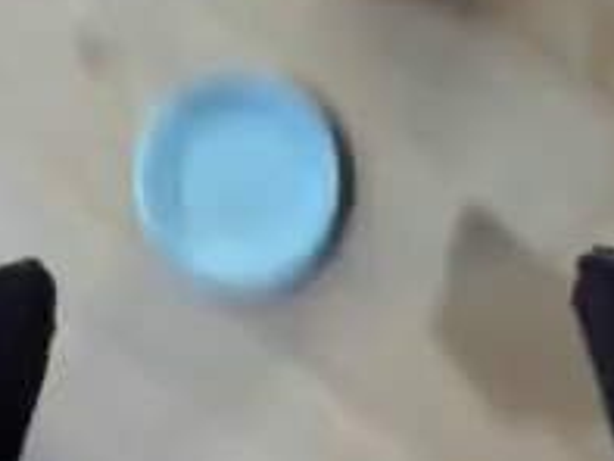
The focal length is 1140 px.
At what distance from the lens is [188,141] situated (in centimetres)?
41.0

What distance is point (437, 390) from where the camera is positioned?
39.2 cm

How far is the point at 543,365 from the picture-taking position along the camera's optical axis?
378 millimetres

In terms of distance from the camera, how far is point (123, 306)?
43.3 centimetres

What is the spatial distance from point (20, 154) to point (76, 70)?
0.136 ft

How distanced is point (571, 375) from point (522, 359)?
1.7 centimetres

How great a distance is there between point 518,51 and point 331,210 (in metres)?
0.081

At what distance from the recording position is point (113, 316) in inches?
17.13

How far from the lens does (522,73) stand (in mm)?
371

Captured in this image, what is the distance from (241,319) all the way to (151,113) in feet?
0.272

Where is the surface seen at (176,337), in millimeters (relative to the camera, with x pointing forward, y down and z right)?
(426, 40, -49)

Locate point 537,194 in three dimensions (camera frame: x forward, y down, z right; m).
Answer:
(0.373, -0.012, 0.075)

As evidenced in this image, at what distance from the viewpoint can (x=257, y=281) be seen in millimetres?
400

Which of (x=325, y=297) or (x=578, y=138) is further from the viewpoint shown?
(x=325, y=297)

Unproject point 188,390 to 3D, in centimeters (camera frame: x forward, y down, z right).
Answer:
(42.7, 6.0, -4.4)

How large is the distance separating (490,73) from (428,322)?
87mm

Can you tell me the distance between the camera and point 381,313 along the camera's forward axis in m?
0.396

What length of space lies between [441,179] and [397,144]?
19 mm

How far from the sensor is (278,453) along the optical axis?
41.6 cm
